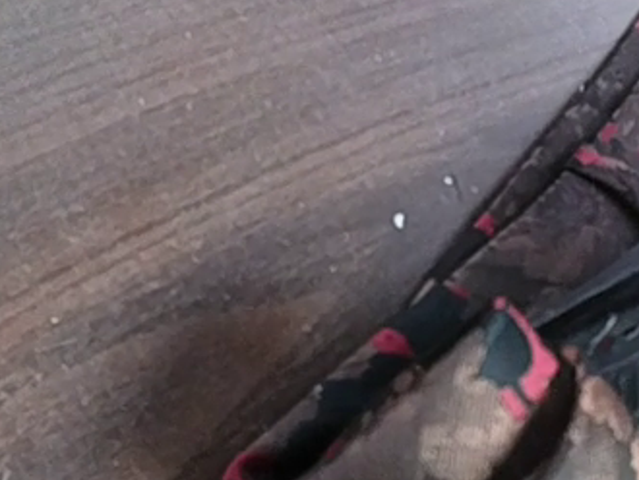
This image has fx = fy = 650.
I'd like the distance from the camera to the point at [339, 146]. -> 0.155 metres.
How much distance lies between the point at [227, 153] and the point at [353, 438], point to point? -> 0.082 metres.
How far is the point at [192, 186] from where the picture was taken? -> 0.135 metres.
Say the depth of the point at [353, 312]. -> 0.138 metres.
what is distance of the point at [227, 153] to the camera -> 0.141 metres.
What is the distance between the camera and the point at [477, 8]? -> 0.204 metres.
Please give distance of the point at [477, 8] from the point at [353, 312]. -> 0.122 metres.
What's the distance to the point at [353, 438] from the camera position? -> 0.076 metres.
